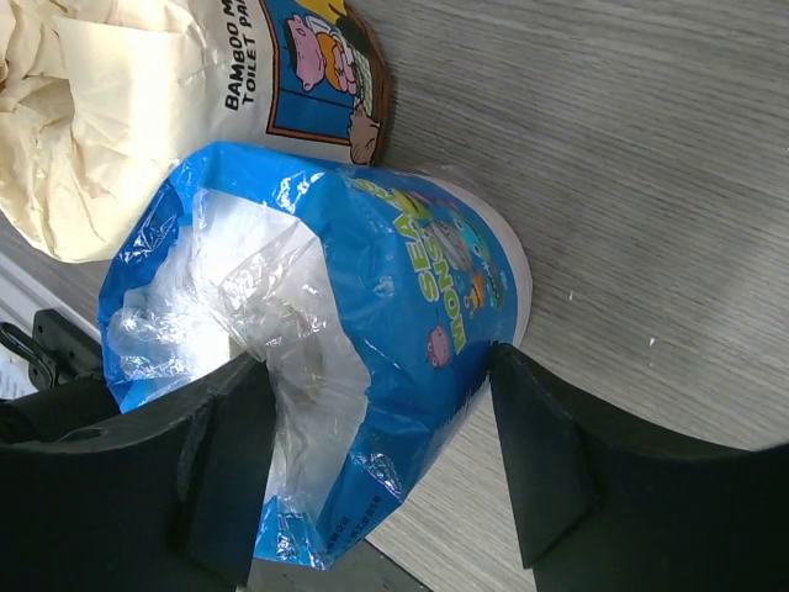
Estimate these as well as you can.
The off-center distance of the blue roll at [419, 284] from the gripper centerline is 0.8cm right.
